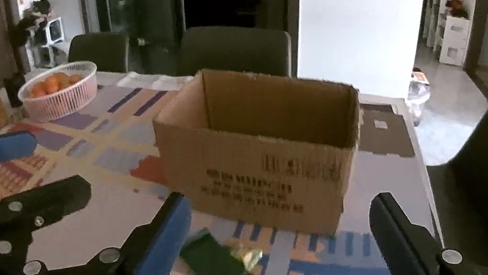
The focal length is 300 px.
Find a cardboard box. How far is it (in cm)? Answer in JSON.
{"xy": [256, 149], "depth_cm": 29.9}
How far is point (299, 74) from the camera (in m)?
1.563
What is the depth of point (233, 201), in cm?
35.7
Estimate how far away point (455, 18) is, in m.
2.871
